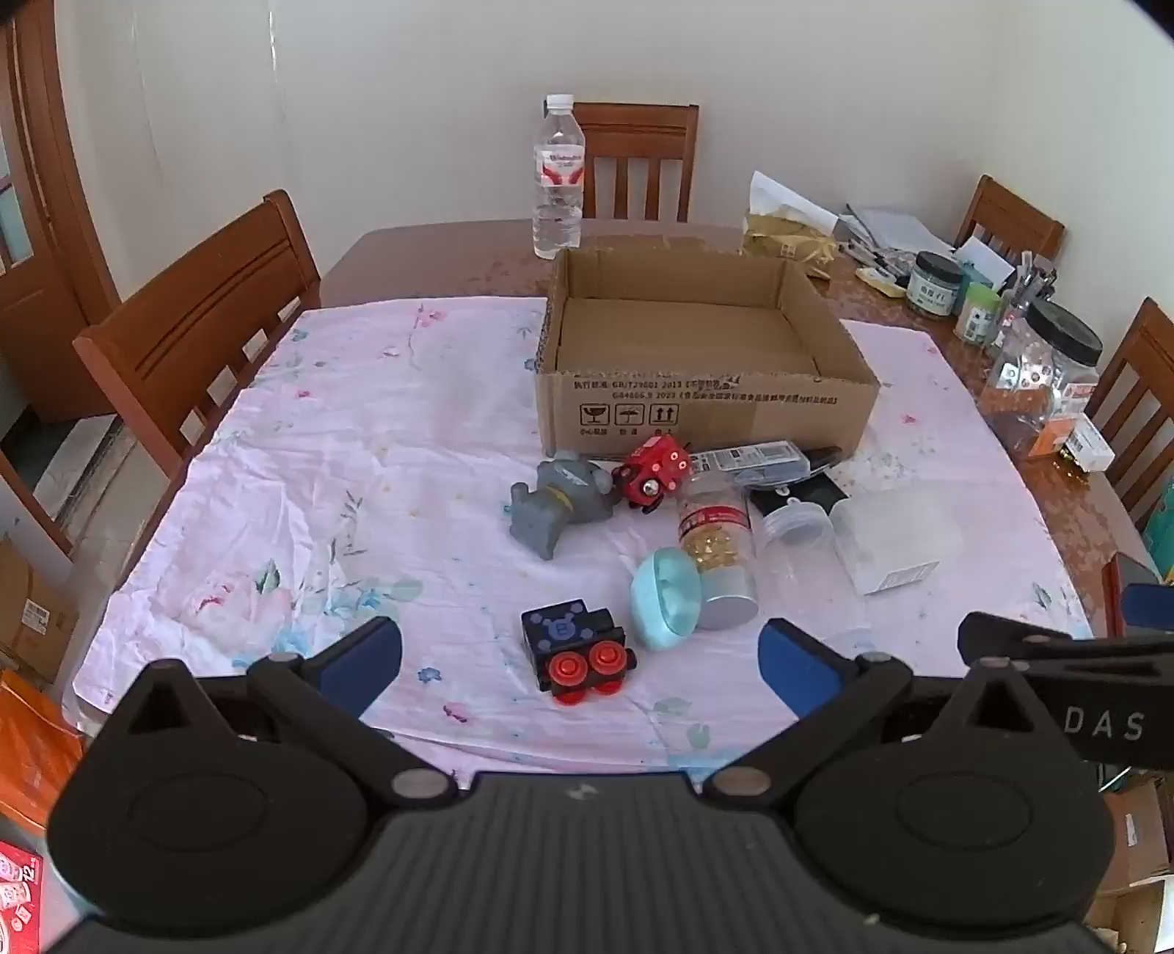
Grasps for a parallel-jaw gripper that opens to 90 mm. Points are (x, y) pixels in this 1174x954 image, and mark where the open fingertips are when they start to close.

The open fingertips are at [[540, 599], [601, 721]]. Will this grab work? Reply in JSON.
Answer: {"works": true}

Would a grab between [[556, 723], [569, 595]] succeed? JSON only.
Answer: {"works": true}

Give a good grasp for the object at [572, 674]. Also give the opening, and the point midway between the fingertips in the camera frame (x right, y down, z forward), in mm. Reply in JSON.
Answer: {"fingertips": [[569, 728], [586, 592]], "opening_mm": 85, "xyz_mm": [-1, 90, 293]}

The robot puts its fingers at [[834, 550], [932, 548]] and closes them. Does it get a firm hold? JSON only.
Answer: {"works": false, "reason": "finger_hits_object"}

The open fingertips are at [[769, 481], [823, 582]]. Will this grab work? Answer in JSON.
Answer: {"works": false, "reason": "misses"}

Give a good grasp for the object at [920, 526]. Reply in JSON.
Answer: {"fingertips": [[817, 508], [876, 612]]}

